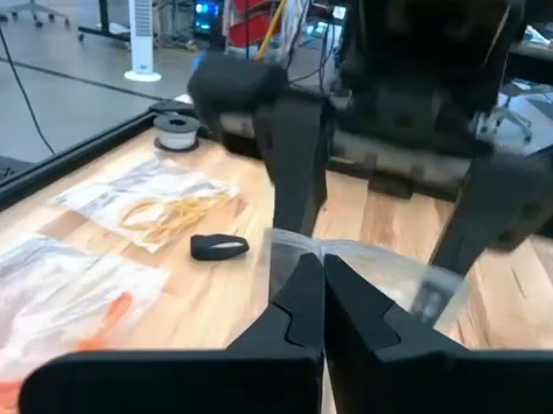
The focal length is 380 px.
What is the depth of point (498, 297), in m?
0.393
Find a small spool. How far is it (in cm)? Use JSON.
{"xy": [177, 127], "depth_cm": 56.5}
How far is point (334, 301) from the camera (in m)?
0.081
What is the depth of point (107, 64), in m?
3.572
